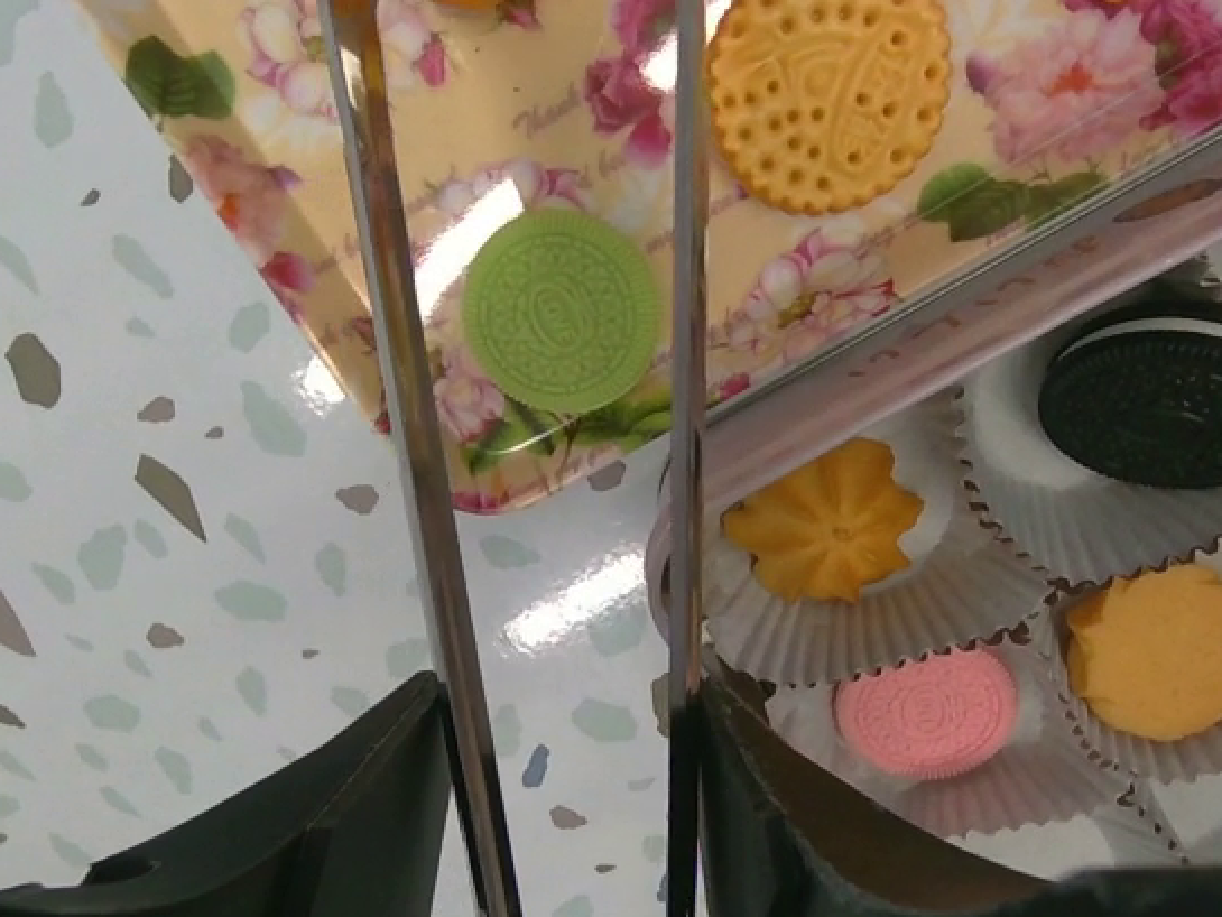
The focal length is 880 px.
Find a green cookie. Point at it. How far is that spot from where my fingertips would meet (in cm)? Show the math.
Where the fingertips would meet: at (568, 690), depth ≈ 14.8 cm
Green cookie: at (561, 292), depth ≈ 19.3 cm
Ahead = object depth − fingertip depth = 19.3 − 14.8 = 4.5 cm
Right of the fingertips ≈ -0.4 cm
Down from the fingertips ≈ -8.0 cm
Straight-line distance = √(ahead² + right² + down²) = √(4.5² + (-0.4)² + (-8.0)²) = 9.2 cm
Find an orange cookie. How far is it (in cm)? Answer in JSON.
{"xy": [824, 90], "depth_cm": 16.9}
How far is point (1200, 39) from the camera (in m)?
0.17
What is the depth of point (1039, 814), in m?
0.21
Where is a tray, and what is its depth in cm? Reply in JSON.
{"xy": [537, 102], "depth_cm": 18.4}
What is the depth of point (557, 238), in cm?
19.0
